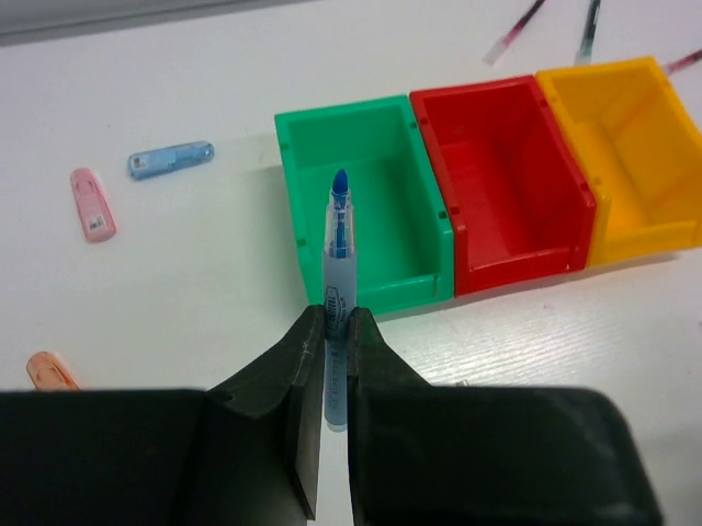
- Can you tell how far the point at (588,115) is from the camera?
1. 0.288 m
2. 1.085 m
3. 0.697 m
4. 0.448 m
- 4
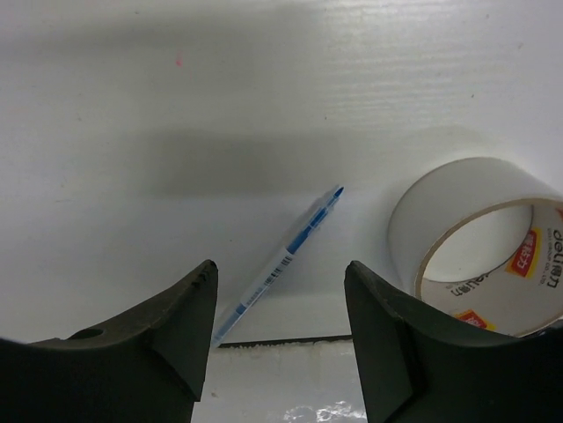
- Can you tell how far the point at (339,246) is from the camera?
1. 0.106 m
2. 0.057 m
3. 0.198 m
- 3
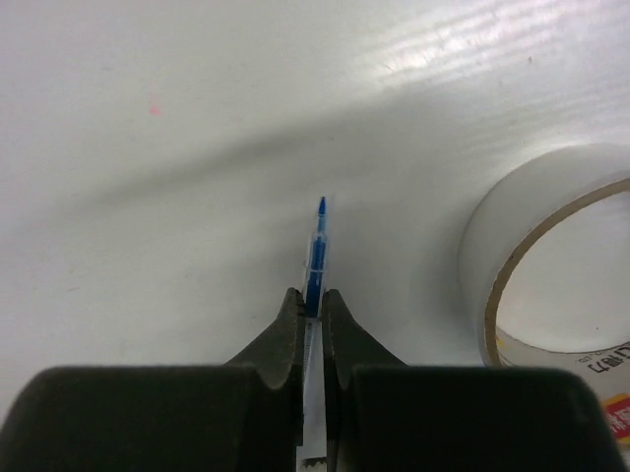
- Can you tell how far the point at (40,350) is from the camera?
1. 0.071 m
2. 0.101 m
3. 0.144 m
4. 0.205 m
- 4
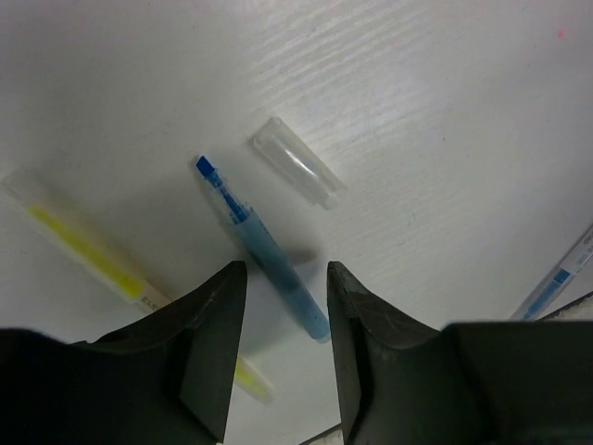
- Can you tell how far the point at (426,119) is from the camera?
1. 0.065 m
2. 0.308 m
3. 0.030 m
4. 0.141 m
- 4
